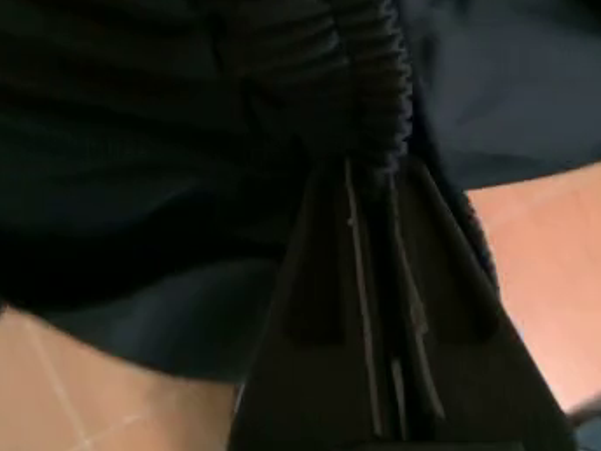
Query: Which of these two is further from the camera: the point at (545, 247), the point at (570, 105)?
Result: The point at (545, 247)
Query: Distance between the point at (519, 285) and the point at (545, 247) please
Report lengths in meters.
Result: 0.12 metres
Query: So how far away from us is the point at (568, 399) in this picture in meters?
Result: 1.33 metres
Query: Between the point at (14, 404) and the point at (570, 105), what's the distance in meters?
Result: 1.32 metres
